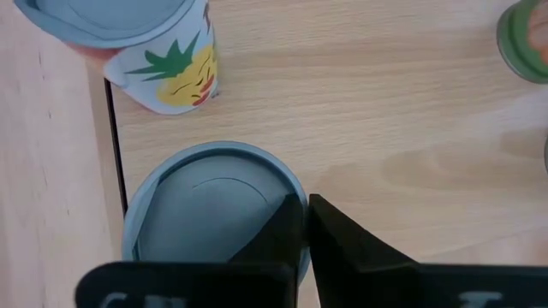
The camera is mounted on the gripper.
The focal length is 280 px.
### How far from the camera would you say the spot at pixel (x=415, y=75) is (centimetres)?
20.1 centimetres.

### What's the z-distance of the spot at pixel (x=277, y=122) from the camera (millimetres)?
Roughly 186 millimetres from the viewpoint.

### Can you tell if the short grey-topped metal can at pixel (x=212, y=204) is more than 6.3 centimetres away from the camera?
Yes

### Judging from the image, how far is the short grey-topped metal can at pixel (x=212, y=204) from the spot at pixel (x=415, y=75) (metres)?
approx 0.177 metres

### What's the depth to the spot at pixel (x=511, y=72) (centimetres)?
It's roughly 21.4 centimetres from the lens.

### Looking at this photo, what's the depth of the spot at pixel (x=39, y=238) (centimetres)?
19.8 centimetres, roughly.

